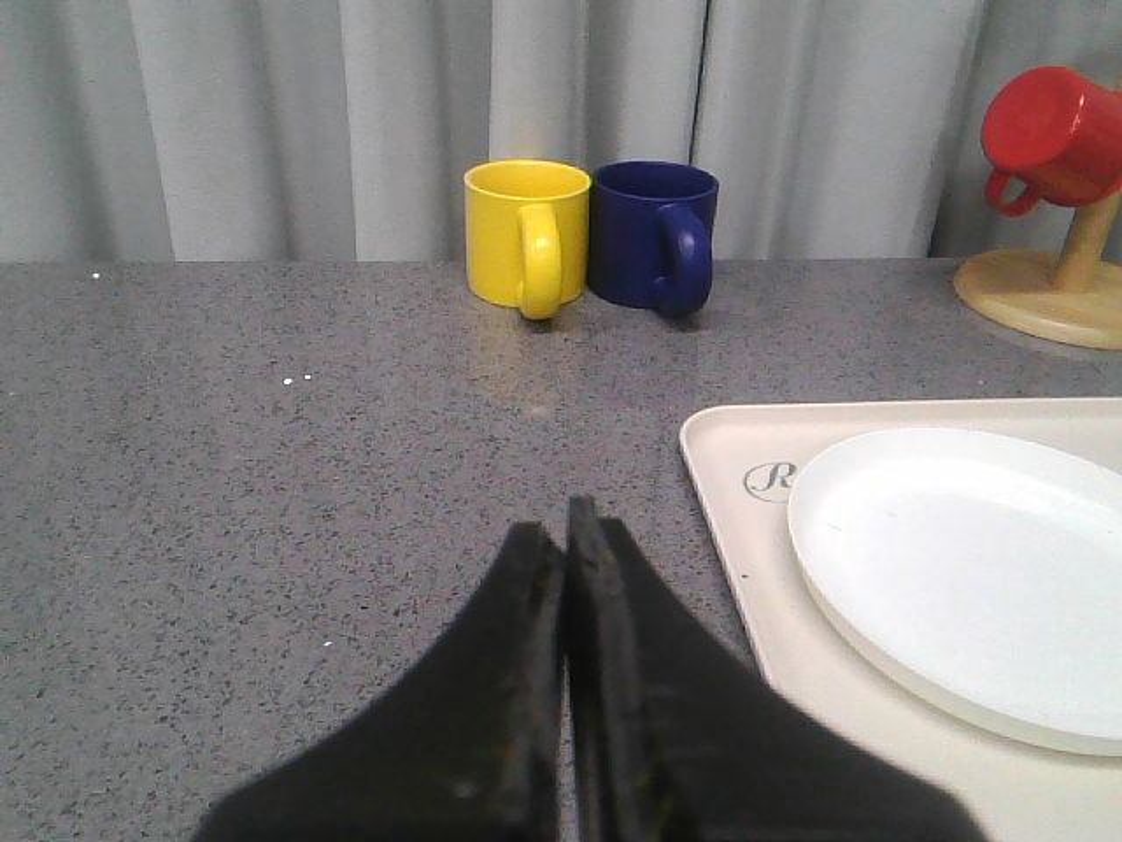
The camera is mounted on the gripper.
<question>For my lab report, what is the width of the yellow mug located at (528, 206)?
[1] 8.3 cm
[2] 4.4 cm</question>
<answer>1</answer>
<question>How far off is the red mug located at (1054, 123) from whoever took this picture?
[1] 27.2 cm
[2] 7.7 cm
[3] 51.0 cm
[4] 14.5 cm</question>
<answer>3</answer>
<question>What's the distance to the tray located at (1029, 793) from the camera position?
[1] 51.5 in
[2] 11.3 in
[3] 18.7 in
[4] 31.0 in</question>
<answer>2</answer>
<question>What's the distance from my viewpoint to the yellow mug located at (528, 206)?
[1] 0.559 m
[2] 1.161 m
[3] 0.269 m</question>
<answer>1</answer>
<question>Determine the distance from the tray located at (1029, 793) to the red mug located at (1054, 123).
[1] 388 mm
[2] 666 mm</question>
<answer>1</answer>
